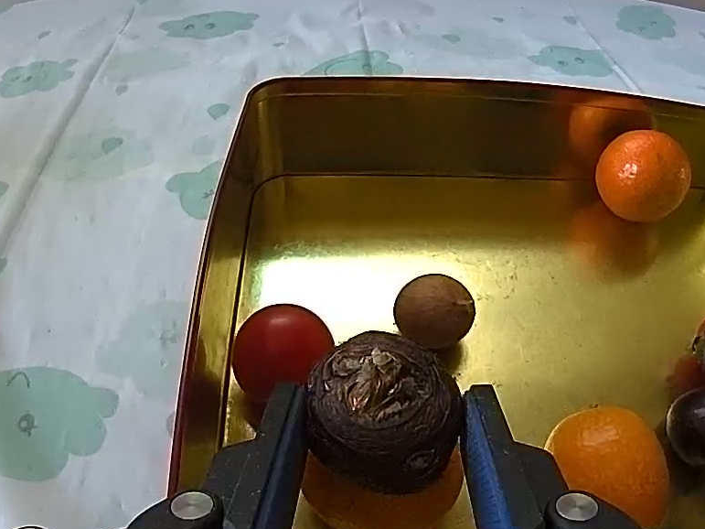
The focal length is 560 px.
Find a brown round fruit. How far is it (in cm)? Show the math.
Position in the image: (432, 308)
Edge pixels: (399, 292), (469, 328)
Apparent size = sqrt((469 - 399)^2 + (328 - 292)^2) = 79 px
Actual size ≈ 2.5 cm
Distance = focal length * actual size / apparent size = 560 * 2.5 / 79 = 17.7 cm
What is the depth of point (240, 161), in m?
0.184
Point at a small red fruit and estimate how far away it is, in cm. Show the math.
Position in the image: (279, 341)
Edge pixels: (232, 370), (324, 324)
Apparent size = sqrt((324 - 232)^2 + (370 - 324)^2) = 103 px
Actual size ≈ 2.9 cm
Distance = focal length * actual size / apparent size = 560 * 2.9 / 103 = 15.8 cm
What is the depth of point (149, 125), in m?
0.266
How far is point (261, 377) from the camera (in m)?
0.150
